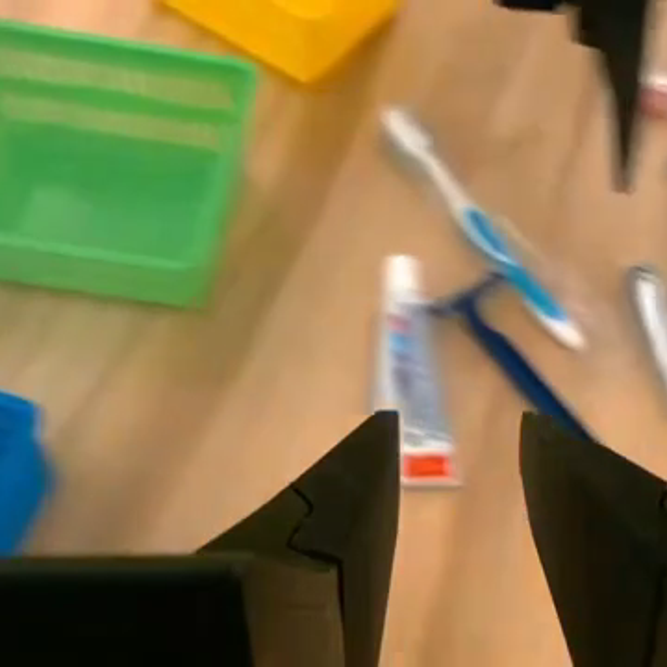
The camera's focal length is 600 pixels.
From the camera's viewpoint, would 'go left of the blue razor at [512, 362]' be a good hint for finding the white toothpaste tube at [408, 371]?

Yes.

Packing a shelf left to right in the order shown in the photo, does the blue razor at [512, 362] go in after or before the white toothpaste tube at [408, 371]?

After.

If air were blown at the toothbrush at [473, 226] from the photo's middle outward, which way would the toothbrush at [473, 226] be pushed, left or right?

Right.

